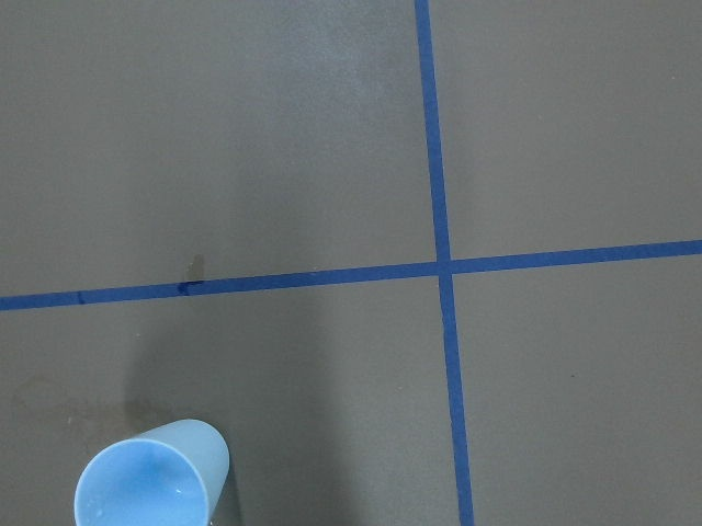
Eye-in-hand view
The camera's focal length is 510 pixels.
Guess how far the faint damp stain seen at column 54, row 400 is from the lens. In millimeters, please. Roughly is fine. 366 mm.
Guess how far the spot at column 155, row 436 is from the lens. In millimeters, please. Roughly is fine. 285 mm.
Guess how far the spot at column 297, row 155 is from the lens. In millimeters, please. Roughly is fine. 365 mm.
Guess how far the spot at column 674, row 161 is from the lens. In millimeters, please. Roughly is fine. 357 mm.
